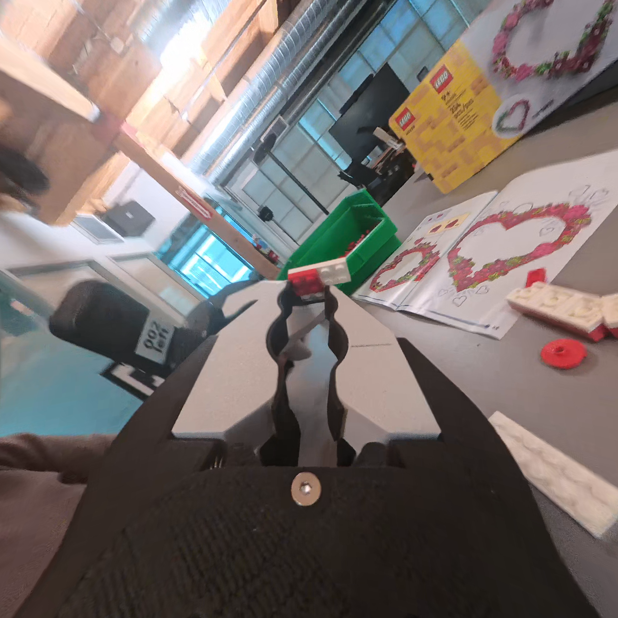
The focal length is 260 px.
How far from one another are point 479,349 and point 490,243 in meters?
0.11

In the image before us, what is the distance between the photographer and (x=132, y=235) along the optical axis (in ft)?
12.88

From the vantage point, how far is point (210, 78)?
11.642ft

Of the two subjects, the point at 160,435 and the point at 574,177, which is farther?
the point at 574,177

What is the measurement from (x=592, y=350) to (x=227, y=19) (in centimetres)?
512.6

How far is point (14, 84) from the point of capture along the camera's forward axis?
2155mm

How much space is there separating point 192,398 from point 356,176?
3.94 meters

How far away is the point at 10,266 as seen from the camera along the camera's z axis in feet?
6.87

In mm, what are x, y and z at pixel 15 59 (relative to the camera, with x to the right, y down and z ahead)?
(-1990, -1693, 1756)

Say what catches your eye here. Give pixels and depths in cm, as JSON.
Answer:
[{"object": "joined white-and-red strip", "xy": [551, 311], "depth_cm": 13.3}, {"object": "small red-and-white assembly", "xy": [317, 279], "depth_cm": 13.7}]

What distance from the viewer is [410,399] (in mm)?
72

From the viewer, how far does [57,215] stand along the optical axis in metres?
2.78

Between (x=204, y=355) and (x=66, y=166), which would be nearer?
(x=204, y=355)

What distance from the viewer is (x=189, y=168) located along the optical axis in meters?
4.19

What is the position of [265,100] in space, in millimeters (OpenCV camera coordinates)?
(-780, -3701, 4604)

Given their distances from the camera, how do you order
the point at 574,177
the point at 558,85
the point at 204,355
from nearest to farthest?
the point at 204,355 < the point at 574,177 < the point at 558,85

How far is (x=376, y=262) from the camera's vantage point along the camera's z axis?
1.335 feet

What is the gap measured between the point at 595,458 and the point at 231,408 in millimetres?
130
